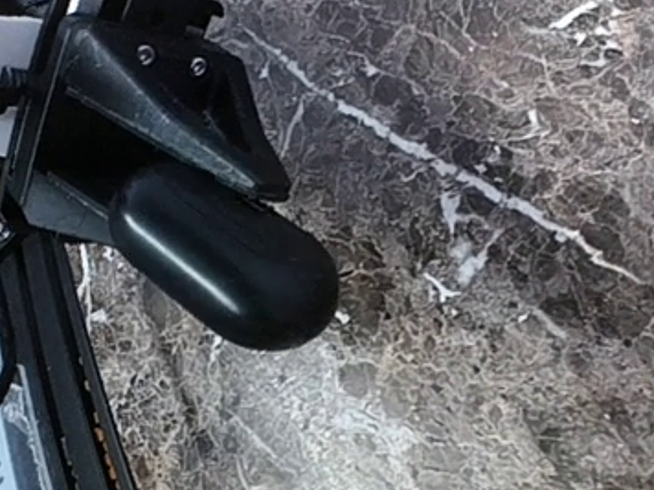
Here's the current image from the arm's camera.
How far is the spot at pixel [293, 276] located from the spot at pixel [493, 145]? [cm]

15.9 cm

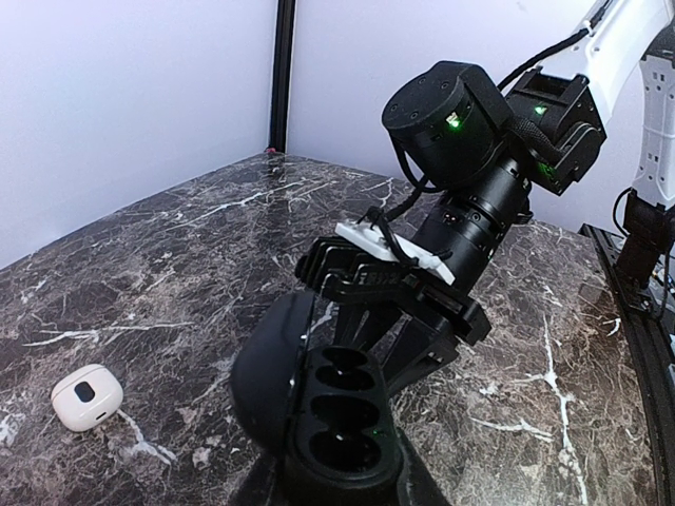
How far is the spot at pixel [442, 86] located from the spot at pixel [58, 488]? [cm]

34.5 cm

